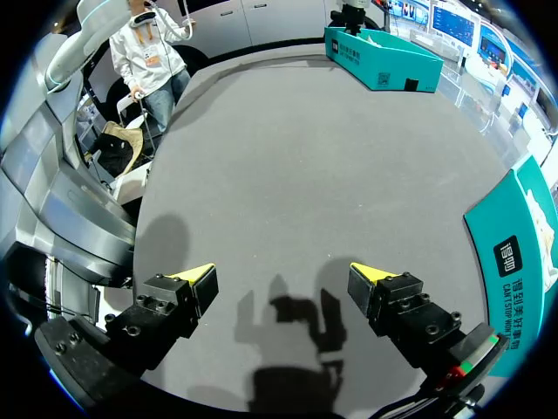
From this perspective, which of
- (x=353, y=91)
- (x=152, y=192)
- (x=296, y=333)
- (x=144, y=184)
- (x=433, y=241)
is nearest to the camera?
(x=296, y=333)

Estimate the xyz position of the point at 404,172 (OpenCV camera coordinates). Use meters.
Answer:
(0.213, -0.050, 0.271)

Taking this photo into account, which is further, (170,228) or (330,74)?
(330,74)

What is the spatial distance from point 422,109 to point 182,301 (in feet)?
1.956

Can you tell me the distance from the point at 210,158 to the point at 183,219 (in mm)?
137

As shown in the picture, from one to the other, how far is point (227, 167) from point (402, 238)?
0.315 metres

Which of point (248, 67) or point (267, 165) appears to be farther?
point (248, 67)

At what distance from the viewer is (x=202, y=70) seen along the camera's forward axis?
736mm

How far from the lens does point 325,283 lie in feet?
0.692

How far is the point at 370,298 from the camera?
81 millimetres

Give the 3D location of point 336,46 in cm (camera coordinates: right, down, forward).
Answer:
(19.2, -55.6, 47.4)

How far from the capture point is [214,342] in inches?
7.25

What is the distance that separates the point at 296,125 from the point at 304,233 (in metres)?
0.230

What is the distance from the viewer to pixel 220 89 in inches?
20.74

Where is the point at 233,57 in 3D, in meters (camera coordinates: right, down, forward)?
(-0.649, -1.877, 1.818)

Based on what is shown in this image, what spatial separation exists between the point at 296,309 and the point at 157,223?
287 mm

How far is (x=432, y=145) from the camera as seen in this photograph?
292mm

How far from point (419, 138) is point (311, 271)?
13.93 inches

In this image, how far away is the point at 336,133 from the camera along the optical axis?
0.335 meters

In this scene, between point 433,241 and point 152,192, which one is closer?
point 433,241

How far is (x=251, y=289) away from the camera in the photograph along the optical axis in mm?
220

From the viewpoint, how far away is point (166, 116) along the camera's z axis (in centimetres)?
96.8

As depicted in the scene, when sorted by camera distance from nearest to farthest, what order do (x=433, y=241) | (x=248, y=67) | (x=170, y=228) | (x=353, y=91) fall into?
1. (x=433, y=241)
2. (x=170, y=228)
3. (x=353, y=91)
4. (x=248, y=67)
